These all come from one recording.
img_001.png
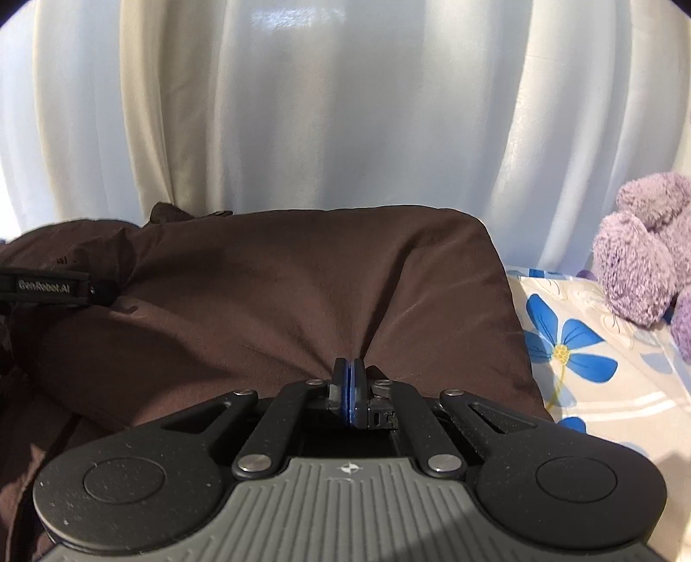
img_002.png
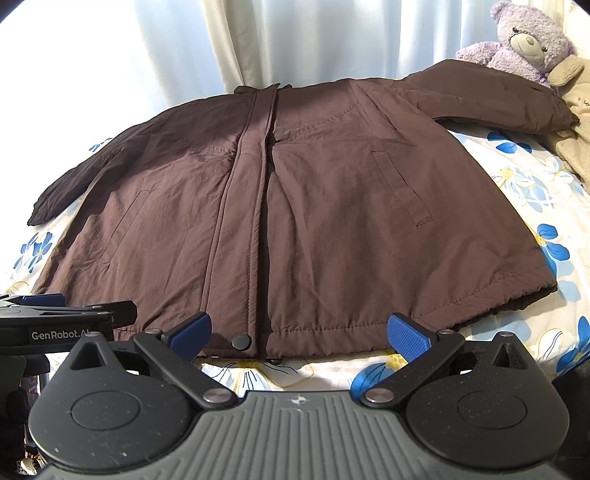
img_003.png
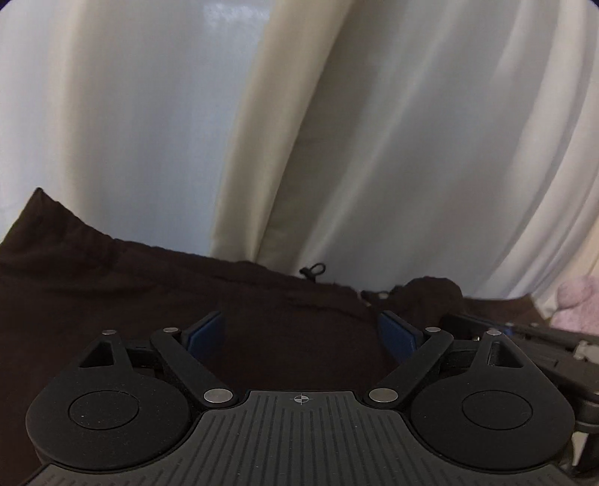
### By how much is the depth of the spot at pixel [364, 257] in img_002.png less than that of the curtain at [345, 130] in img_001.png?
5.6 in

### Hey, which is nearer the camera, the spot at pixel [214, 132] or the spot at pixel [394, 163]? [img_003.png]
The spot at pixel [214, 132]

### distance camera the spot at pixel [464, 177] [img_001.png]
14.5 in

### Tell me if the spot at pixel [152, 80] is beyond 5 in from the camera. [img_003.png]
Yep

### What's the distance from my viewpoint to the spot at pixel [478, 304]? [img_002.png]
6.0 in

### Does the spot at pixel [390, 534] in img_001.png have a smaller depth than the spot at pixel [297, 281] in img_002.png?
Yep

